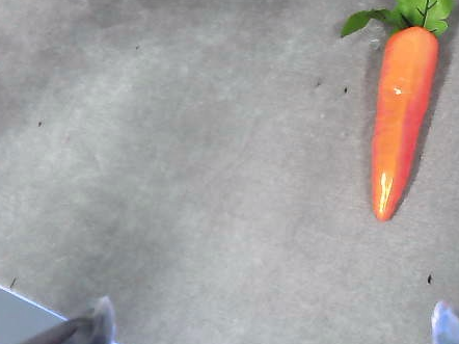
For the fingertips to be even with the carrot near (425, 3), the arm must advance 27 cm.
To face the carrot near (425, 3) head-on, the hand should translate 11 cm right and 10 cm up.
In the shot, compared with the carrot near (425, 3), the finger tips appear lower.
